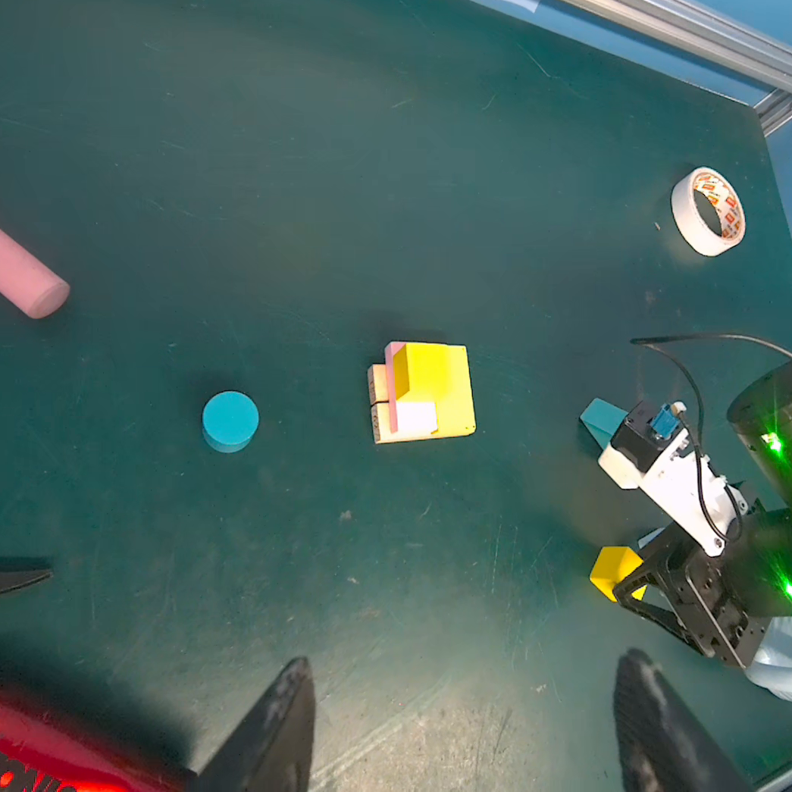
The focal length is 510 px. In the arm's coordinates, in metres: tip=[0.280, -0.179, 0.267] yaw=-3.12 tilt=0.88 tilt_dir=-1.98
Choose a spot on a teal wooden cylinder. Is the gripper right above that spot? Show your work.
Teal wooden cylinder: pixel (230, 417)
Spot straight below the gripper: (271, 602)
Error right in the image ~ -0.037 m
Error up in the image ~ 0.096 m
Image right, in the arm's axes = (cos(yaw), sin(yaw)) = (cos(-3.12), sin(-3.12)) = (-1.000, -0.022)
Image up, in the arm's axes = (-sin(yaw), cos(yaw)) = (0.022, -1.000)
Move = error right * image right + error up * image up = -0.037 * (-1.000, -0.022) + 0.096 * (0.022, -1.000) = (0.039, -0.095) m
Goal = tip + move = (0.280, -0.179) + (0.039, -0.095) = (0.319, -0.274) m
Length of the move = sqrt(0.039**2 + (-0.095)**2) = 0.103 m
Lined up (within 0.02 m)? 0.103 >= 0.02, so no
